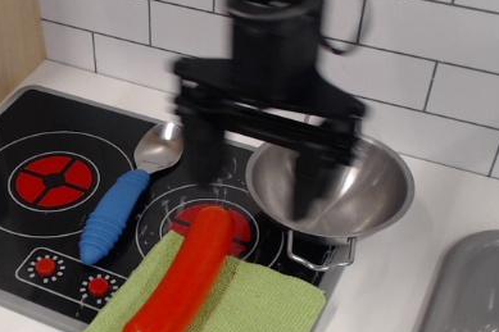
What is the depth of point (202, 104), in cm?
39.2
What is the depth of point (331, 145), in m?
0.363
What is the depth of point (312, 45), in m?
0.371
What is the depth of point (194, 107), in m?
0.388
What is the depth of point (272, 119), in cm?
38.2
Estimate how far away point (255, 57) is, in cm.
35.1
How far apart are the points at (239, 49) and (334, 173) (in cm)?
8.4
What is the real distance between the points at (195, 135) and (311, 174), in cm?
6.4
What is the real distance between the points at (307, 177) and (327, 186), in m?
0.032
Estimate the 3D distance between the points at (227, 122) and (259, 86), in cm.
3.6
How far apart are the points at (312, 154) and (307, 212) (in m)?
0.037
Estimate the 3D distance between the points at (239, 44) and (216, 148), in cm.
7.5
